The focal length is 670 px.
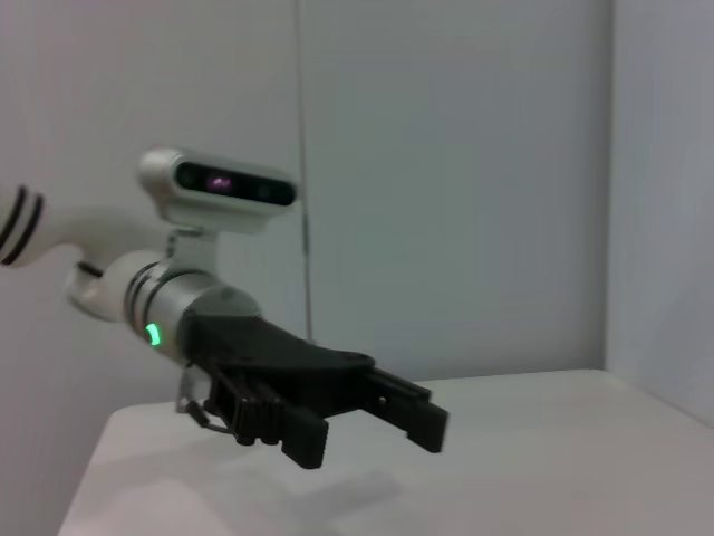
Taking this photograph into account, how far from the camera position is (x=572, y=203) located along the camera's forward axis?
823 mm

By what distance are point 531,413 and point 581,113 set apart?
0.355m

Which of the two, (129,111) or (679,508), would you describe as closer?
(679,508)

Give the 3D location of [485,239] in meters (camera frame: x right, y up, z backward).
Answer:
(0.146, 0.037, -0.812)

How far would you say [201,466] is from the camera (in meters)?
0.612

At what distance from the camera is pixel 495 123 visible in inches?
30.85

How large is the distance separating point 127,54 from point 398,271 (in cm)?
37.4

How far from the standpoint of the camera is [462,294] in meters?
0.821

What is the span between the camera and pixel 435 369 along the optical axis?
835mm

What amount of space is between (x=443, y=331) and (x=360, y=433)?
197 mm

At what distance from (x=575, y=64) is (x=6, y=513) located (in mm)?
828

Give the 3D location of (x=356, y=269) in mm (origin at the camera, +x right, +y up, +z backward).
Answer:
(-9, 0, -787)

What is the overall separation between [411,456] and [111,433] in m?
0.297

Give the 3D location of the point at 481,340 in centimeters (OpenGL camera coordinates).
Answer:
(14.5, -8.7, -83.9)

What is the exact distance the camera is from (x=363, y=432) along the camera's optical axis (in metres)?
0.685

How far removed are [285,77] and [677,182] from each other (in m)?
0.418

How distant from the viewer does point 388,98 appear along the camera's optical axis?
75.3 cm

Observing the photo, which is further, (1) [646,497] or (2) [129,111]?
(2) [129,111]

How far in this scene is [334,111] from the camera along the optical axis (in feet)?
2.441

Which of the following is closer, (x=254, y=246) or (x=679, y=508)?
(x=679, y=508)

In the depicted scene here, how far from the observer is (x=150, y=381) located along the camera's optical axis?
2.523 ft
